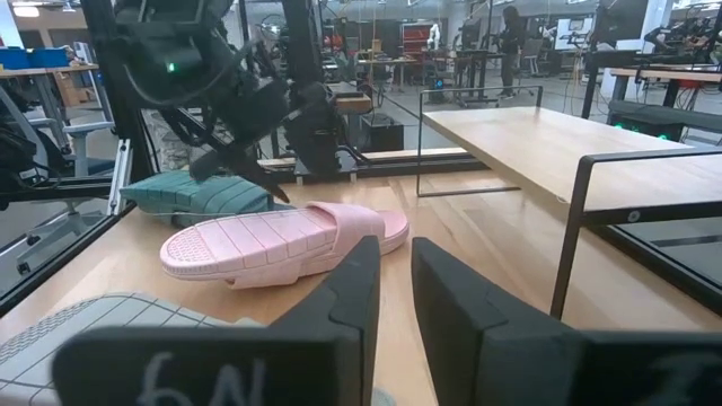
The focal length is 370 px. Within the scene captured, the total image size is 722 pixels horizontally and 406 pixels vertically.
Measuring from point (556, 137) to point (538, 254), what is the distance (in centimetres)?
15.0

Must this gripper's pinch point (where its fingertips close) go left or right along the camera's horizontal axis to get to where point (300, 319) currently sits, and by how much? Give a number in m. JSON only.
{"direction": "left", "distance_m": 0.020}

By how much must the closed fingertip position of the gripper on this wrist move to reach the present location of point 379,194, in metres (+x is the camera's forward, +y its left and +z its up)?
(0.561, -0.024, 0.034)

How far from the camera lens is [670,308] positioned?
36.7 cm

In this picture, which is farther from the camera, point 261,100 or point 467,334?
point 261,100

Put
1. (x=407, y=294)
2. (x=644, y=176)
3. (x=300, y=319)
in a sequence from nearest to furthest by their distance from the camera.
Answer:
(x=300, y=319) → (x=644, y=176) → (x=407, y=294)

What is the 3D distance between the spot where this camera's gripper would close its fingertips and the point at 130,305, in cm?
28.0

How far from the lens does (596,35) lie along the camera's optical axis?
3101 mm

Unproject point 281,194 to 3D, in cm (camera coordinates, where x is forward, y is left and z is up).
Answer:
(44.4, 9.6, 1.0)

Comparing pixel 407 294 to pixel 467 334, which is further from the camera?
pixel 407 294

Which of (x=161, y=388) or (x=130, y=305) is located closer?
(x=161, y=388)

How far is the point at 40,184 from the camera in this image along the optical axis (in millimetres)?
720

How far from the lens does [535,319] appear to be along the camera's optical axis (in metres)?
0.062

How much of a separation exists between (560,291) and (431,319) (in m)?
0.211

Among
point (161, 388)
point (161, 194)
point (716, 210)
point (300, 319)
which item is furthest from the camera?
point (161, 194)

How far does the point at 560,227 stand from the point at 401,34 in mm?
3760

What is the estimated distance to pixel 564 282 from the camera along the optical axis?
9.85 inches

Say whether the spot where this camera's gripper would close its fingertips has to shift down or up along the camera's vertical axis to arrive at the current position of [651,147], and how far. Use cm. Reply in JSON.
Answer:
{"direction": "up", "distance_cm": 7.6}

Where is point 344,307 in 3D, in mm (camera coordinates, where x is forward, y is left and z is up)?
(66, 3, -19)

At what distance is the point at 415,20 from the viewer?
12.448 feet

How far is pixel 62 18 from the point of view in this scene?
148.71 inches

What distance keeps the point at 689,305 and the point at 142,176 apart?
0.845m

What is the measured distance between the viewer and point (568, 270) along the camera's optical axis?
247mm

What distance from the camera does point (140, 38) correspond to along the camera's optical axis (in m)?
0.320

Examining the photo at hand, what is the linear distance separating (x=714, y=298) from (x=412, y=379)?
1.064 ft

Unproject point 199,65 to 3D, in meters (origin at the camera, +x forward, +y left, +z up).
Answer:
(0.362, 0.161, 0.136)

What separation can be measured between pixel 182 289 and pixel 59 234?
2441mm
